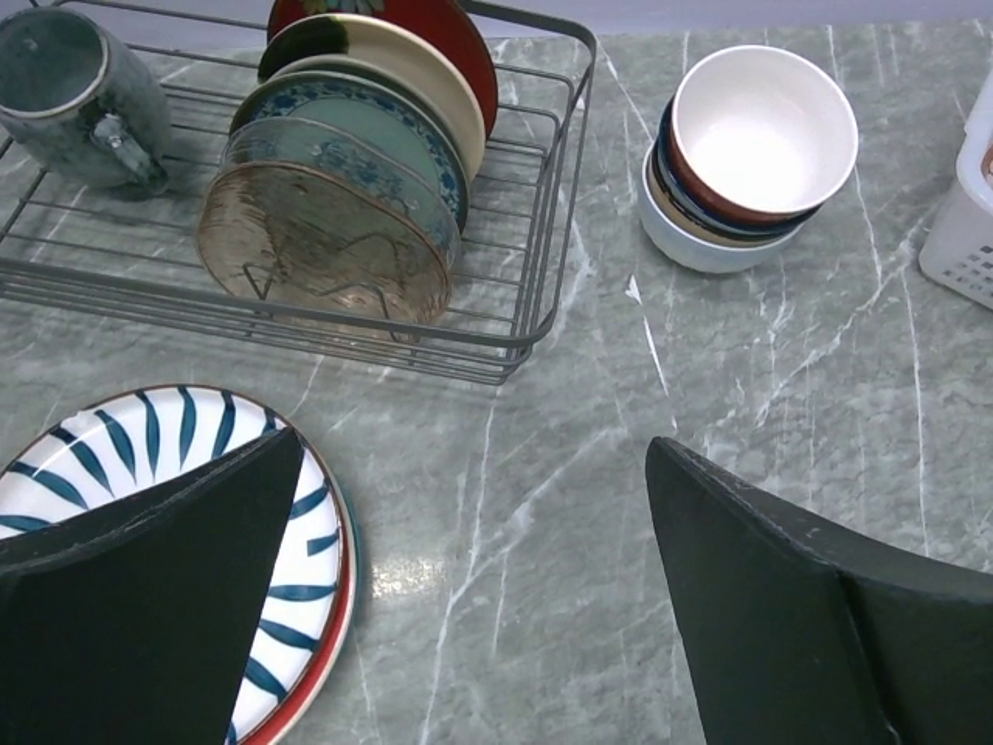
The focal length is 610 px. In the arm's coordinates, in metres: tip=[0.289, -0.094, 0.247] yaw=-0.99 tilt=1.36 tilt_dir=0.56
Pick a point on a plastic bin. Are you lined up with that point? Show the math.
Plastic bin: at (956, 255)
Where the gripper would land if it went straight down: (454, 588)
Offset right in the image ≈ 0.348 m
Offset up in the image ≈ 0.224 m
Image right, in the arm's axes = (cos(yaw), sin(yaw)) = (cos(-0.99), sin(-0.99)) = (0.549, -0.836)
Image up, in the arm's axes = (-sin(yaw), cos(yaw)) = (0.836, 0.549)
Move = offset right × image right + offset up × image up = 0.348 × (0.549, -0.836) + 0.224 × (0.836, 0.549) = (0.378, -0.168) m
New position = tip + move = (0.289, -0.094) + (0.378, -0.168) = (0.667, -0.262) m
Distance to move = √(0.378² + (-0.168)²) = 0.414 m
Lined up (within 0.02 m)? 0.414 ≥ 0.02, so no
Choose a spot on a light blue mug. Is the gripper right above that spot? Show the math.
Light blue mug: at (84, 107)
Where the gripper would land if it went straight down: (454, 588)
Offset right in the image ≈ -0.237 m
Offset up in the image ≈ 0.258 m
Image right, in the arm's axes = (cos(yaw), sin(yaw)) = (cos(-0.99), sin(-0.99)) = (0.549, -0.836)
Image up, in the arm's axes = (-sin(yaw), cos(yaw)) = (0.836, 0.549)
Move = offset right × image right + offset up × image up = -0.237 × (0.549, -0.836) + 0.258 × (0.836, 0.549) = (0.086, 0.340) m
New position = tip + move = (0.289, -0.094) + (0.086, 0.340) = (0.375, 0.246) m
Distance to move = √(0.086² + 0.340²) = 0.351 m
Lined up (within 0.02 m)? 0.351 ≥ 0.02, so no
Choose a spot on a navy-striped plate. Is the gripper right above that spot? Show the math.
Navy-striped plate: at (140, 438)
Where the gripper would land if it went straight down: (454, 588)
Offset right in the image ≈ -0.186 m
Offset up in the image ≈ 0.074 m
Image right, in the arm's axes = (cos(yaw), sin(yaw)) = (cos(-0.99), sin(-0.99)) = (0.549, -0.836)
Image up, in the arm's axes = (-sin(yaw), cos(yaw)) = (0.836, 0.549)
Move = offset right × image right + offset up × image up = -0.186 × (0.549, -0.836) + 0.074 × (0.836, 0.549) = (-0.040, 0.196) m
New position = tip + move = (0.289, -0.094) + (-0.040, 0.196) = (0.249, 0.102) m
Distance to move = √((-0.040)² + 0.196²) = 0.200 m
Lined up (within 0.02 m)? 0.200 ≥ 0.02, so no
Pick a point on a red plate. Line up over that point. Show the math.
Red plate: at (439, 22)
Where the gripper would land if it went straight down: (454, 588)
Offset right in the image ≈ -0.023 m
Offset up in the image ≈ 0.300 m
Image right, in the arm's axes = (cos(yaw), sin(yaw)) = (cos(-0.99), sin(-0.99)) = (0.549, -0.836)
Image up, in the arm's axes = (-sin(yaw), cos(yaw)) = (0.836, 0.549)
Move = offset right × image right + offset up × image up = -0.023 × (0.549, -0.836) + 0.300 × (0.836, 0.549) = (0.238, 0.184) m
New position = tip + move = (0.289, -0.094) + (0.238, 0.184) = (0.527, 0.090) m
Distance to move = √(0.238² + 0.184²) = 0.301 m
Lined up before the move (within 0.02 m)? 0.301 ≥ 0.02, so no
